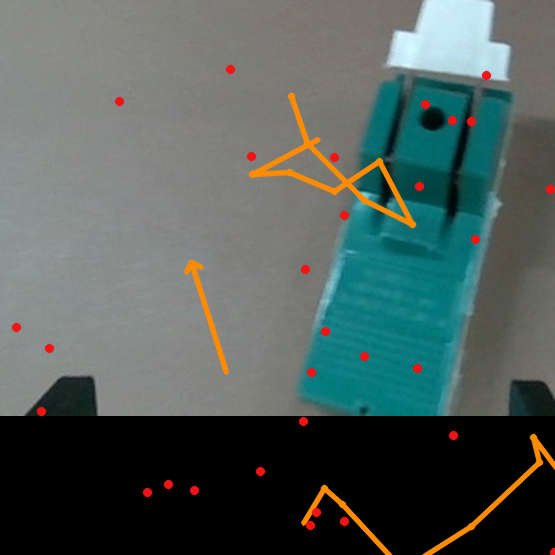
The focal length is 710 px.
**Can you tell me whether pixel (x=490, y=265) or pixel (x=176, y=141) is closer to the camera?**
pixel (x=490, y=265)

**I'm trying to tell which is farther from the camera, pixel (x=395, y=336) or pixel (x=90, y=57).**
pixel (x=90, y=57)

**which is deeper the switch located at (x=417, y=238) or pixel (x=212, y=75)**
pixel (x=212, y=75)

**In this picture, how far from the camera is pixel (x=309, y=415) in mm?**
243

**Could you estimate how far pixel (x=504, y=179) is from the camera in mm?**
258

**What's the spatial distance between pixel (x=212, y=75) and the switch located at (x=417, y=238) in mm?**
131

